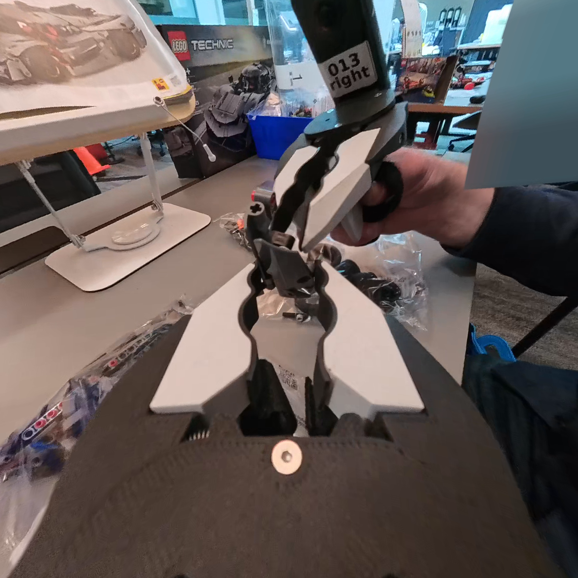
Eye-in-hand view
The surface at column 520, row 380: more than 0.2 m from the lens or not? Yes
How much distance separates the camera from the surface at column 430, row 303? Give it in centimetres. 27.5 cm
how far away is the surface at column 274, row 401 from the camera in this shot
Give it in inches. 7.7 in
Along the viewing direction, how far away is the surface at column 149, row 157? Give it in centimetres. 37.0 cm
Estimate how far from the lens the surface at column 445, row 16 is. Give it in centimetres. 432.4 cm
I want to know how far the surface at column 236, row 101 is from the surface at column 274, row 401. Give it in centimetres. 70.0 cm
